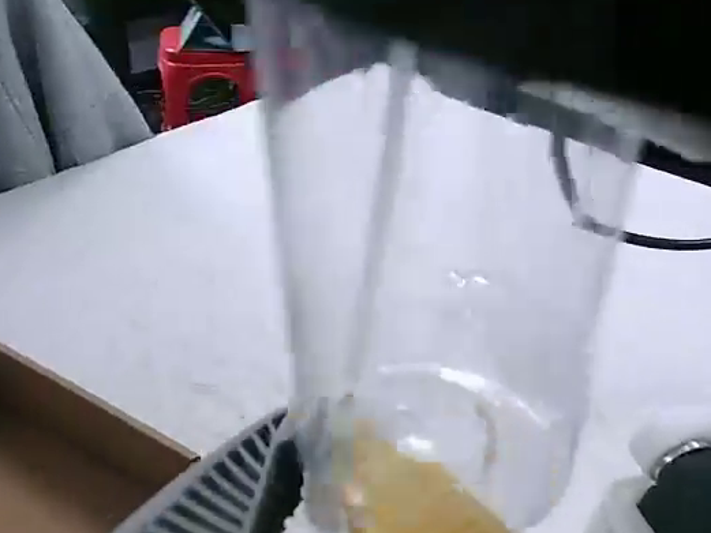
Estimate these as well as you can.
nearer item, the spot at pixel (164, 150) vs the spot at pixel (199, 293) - The spot at pixel (199, 293).
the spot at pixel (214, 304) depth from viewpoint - 43 centimetres.
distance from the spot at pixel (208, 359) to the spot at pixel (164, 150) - 29 centimetres.
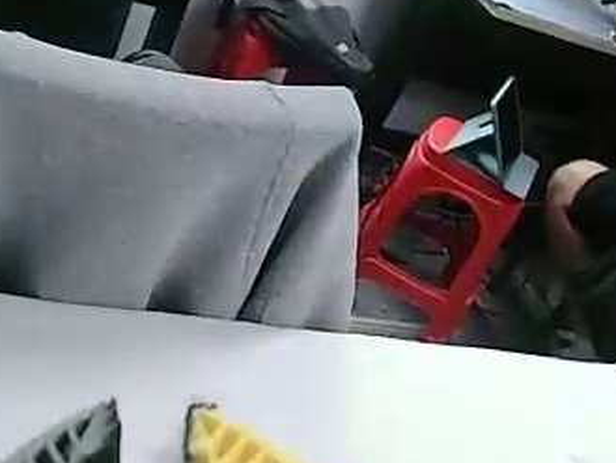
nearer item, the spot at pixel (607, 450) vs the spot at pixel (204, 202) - The spot at pixel (204, 202).
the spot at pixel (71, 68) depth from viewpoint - 48 centimetres.
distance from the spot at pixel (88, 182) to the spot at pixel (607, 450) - 45 centimetres.
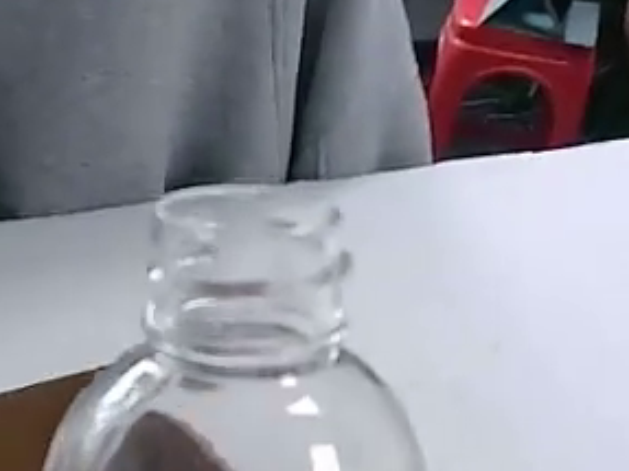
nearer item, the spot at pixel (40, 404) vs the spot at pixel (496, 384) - The spot at pixel (40, 404).
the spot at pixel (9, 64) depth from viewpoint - 50 centimetres.
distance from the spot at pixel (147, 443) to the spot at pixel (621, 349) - 42 centimetres.
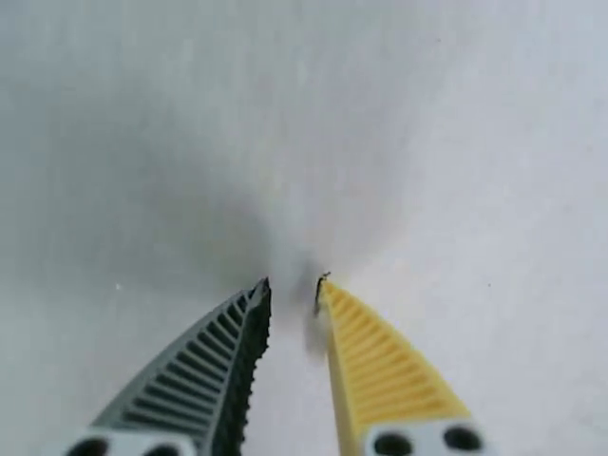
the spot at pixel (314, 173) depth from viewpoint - 12 centimetres.
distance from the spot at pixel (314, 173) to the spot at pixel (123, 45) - 6 centimetres.
